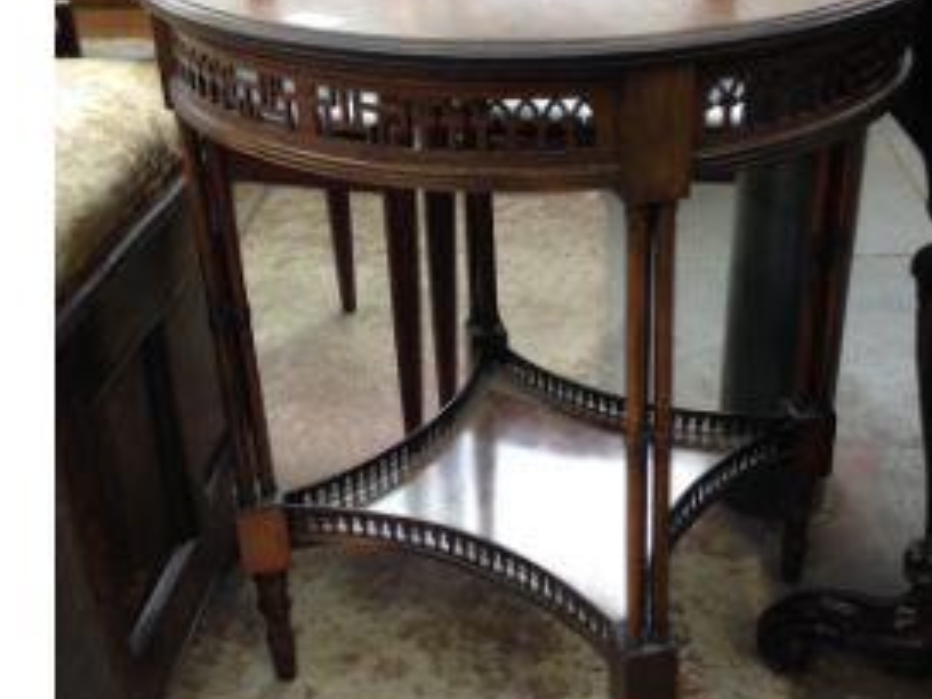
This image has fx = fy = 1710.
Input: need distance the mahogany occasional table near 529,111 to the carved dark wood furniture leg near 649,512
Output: Approximately 0.5m
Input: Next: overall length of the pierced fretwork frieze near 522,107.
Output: Approximately 0.6m
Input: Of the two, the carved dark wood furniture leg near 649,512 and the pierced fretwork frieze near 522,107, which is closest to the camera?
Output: The pierced fretwork frieze
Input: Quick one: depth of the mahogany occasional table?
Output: Approximately 1.3m
